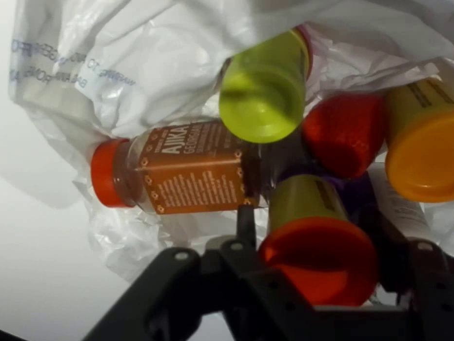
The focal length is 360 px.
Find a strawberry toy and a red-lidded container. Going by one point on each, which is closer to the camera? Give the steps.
Strawberry toy: at (344, 134), depth ≈ 17.8 cm
Red-lidded container: at (319, 261), depth ≈ 14.4 cm
Compare the depths: 14.4 < 17.8
Closer: red-lidded container
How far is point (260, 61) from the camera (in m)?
0.148
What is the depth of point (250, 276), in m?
0.099
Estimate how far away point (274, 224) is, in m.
0.156
